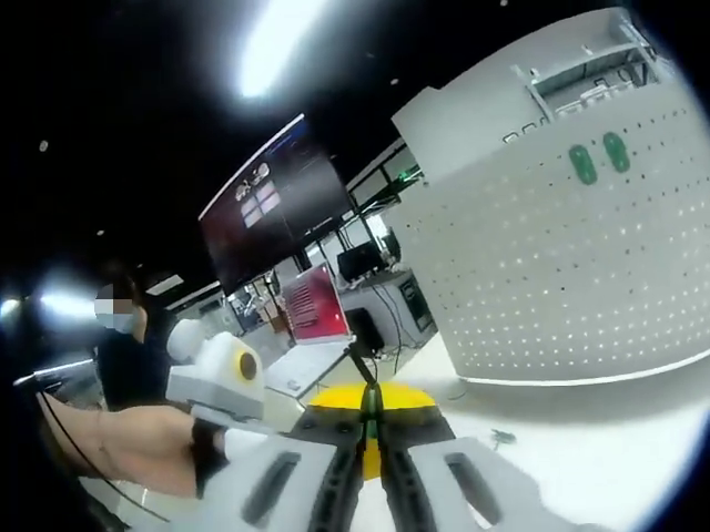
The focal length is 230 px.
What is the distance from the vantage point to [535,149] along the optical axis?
0.19 m

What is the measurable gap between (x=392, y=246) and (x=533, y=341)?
3.77 meters

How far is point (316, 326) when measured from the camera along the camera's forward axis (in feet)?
2.51

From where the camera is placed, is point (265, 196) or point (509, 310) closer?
point (509, 310)

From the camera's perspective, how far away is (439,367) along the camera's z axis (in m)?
0.52

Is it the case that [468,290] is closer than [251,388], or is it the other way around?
[251,388]

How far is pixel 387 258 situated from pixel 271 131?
2.45m

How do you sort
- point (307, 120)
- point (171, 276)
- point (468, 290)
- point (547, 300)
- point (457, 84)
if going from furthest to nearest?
point (171, 276), point (457, 84), point (307, 120), point (468, 290), point (547, 300)

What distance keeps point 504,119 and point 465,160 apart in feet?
2.38

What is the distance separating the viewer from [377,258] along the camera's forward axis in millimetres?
3263

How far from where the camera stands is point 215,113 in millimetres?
1414

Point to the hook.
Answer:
(372,412)

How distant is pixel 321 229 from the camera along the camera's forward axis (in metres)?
0.60

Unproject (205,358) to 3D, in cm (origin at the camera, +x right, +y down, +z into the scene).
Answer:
(-11.3, 6.0, 12.7)

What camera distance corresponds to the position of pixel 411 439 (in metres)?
0.06

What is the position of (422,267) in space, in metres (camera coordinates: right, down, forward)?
(0.091, -0.008, 0.394)

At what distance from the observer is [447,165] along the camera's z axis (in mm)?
2505

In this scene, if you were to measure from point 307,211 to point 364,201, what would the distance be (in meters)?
4.36
